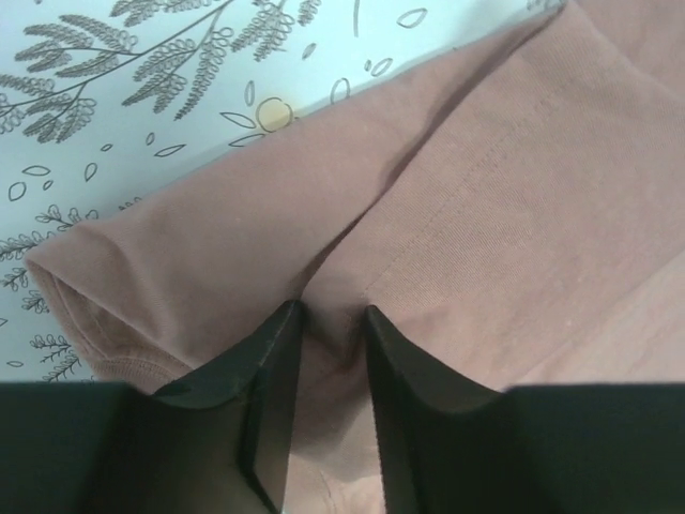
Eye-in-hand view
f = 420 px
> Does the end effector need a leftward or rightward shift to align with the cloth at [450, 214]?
right
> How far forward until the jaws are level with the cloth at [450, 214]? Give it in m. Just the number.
0.016
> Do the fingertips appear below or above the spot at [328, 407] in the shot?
above
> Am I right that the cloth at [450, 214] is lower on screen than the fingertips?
no
